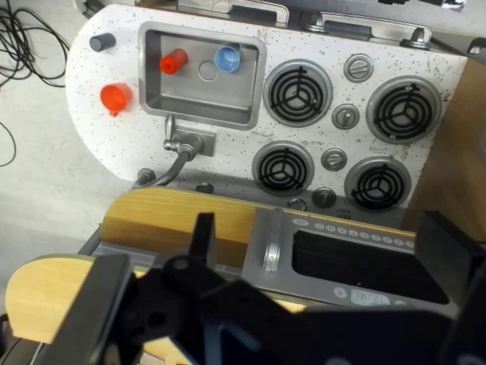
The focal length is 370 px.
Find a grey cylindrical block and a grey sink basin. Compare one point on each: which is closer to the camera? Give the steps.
Grey cylindrical block: pixel (103, 41), depth ≈ 68.5 cm
Grey sink basin: pixel (217, 100), depth ≈ 80.5 cm
Comparison: 68.5 < 80.5
Closer to the camera: grey cylindrical block
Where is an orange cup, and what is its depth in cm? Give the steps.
Position in the image: (116, 94)
Edge pixels: (104, 105), (128, 86)
Size in the image = √((128 − 104)² + (105 − 86)²) = 31 px
Actual size ≈ 5.9 cm
Distance = focal length × actual size / size in the image = 370 × 5.9 / 31 = 70.4 cm
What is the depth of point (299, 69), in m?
0.663
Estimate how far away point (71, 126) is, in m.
1.490
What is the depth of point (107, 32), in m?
0.717
